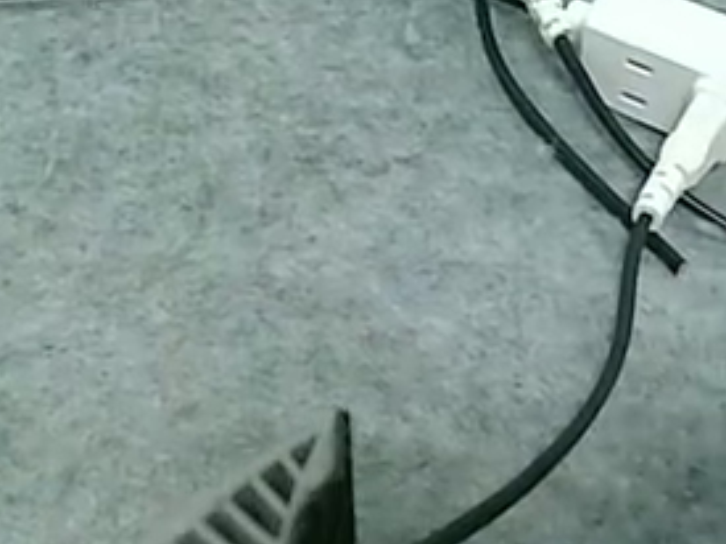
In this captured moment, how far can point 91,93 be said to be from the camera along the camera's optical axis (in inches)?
11.25

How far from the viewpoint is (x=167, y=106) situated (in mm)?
286

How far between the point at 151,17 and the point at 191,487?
135mm

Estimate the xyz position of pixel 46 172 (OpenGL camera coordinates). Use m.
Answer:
(-0.069, 0.022, -0.268)

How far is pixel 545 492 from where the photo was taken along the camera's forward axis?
0.758 ft

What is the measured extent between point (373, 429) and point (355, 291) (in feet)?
0.113

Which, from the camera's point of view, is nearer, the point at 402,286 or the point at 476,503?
the point at 476,503

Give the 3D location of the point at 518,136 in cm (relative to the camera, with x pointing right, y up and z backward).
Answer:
(3.9, 3.4, -29.5)

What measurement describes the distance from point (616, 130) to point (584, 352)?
65mm

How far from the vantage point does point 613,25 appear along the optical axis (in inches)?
11.23

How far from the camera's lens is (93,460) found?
0.224 metres

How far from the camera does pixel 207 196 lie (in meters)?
0.269

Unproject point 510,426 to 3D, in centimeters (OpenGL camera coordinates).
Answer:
(3.0, -3.1, -23.9)

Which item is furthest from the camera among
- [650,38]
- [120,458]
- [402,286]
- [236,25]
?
[236,25]

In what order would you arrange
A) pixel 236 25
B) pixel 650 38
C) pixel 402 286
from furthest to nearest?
pixel 236 25 > pixel 650 38 > pixel 402 286

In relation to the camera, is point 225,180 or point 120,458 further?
point 225,180

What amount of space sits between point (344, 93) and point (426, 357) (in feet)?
0.268

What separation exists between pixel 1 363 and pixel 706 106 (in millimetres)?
164

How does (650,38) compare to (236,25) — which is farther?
(236,25)

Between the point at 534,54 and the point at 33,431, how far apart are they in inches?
6.47

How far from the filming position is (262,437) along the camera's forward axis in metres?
0.231

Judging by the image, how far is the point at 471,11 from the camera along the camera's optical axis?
0.325m

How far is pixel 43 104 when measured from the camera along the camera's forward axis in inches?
11.10
